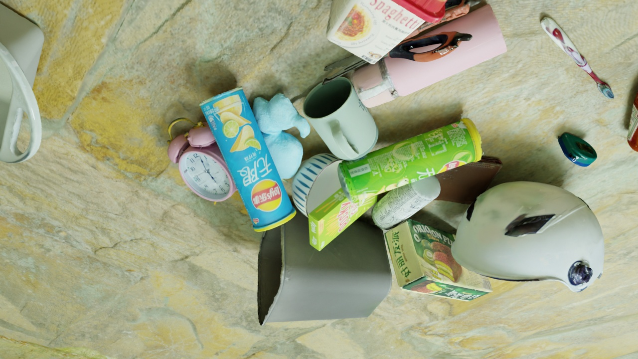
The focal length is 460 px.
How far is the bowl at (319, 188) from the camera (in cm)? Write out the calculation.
Edge pixels: (307, 159), (307, 216)
Physical span across the view ≈ 9.9 cm
Span in pixels = 216 - 159 = 57 px
Depth = focal length × physical span / span in pixels = 460 × 9.9 / 57 = 79.9 cm
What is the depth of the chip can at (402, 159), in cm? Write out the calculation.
Edge pixels: (340, 184), (480, 136)
Physical span across the view ≈ 23.4 cm
Span in pixels = √((480 - 340)² + (184 - 136)²) = 148 px
Depth = focal length × physical span / span in pixels = 460 × 23.4 / 148 = 72.7 cm
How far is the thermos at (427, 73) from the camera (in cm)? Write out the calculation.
Edge pixels: (357, 92), (499, 27)
Physical span across the view ≈ 20.9 cm
Span in pixels = √((499 - 357)² + (92 - 27)²) = 156 px
Depth = focal length × physical span / span in pixels = 460 × 20.9 / 156 = 61.6 cm
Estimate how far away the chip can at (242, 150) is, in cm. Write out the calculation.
Edge pixels: (220, 94), (277, 226)
Physical span across the view ≈ 21.8 cm
Span in pixels = √((277 - 220)² + (226 - 94)²) = 144 px
Depth = focal length × physical span / span in pixels = 460 × 21.8 / 144 = 69.6 cm
